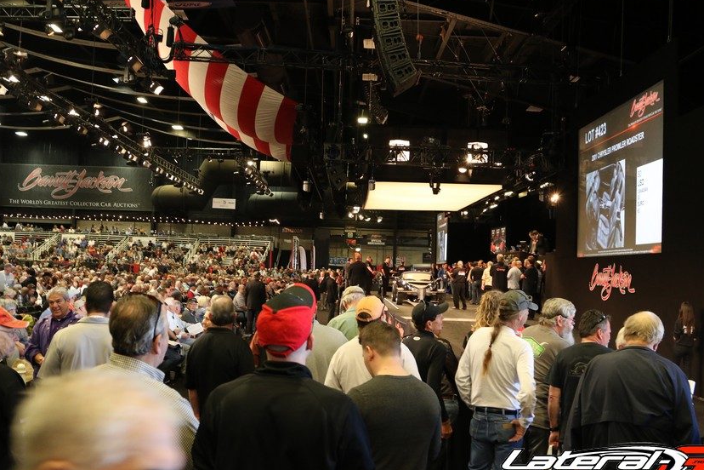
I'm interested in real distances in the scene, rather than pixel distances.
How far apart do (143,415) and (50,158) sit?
39.3 meters

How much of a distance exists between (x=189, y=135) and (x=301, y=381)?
26783 millimetres

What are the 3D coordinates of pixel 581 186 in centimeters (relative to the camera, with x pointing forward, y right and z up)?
(1246, 456, 97)

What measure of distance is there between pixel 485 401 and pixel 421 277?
1375 centimetres

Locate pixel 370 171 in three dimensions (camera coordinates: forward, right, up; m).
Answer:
(16.89, 0.49, 1.71)

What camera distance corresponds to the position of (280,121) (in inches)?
529

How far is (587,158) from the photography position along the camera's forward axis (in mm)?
12194

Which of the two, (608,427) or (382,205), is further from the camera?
(382,205)

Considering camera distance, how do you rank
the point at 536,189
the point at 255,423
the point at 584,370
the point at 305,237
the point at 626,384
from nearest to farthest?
the point at 255,423, the point at 626,384, the point at 584,370, the point at 536,189, the point at 305,237

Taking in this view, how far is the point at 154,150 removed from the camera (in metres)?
26.6

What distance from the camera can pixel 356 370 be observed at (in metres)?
3.34

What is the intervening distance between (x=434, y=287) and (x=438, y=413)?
15917 mm

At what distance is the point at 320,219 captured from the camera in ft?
126

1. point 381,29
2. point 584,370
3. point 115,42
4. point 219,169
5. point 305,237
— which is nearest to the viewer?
point 584,370

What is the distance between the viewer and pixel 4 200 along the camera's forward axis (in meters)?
35.5

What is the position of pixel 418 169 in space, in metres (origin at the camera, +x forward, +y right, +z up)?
(17.72, 1.88, 1.84)

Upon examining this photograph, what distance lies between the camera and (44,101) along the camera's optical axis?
17.3 metres

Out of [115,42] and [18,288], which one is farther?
[18,288]

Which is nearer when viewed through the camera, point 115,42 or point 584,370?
point 584,370

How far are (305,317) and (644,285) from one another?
8745mm

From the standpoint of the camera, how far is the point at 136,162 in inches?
1026

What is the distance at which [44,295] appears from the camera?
12.6 metres

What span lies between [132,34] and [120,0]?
230cm
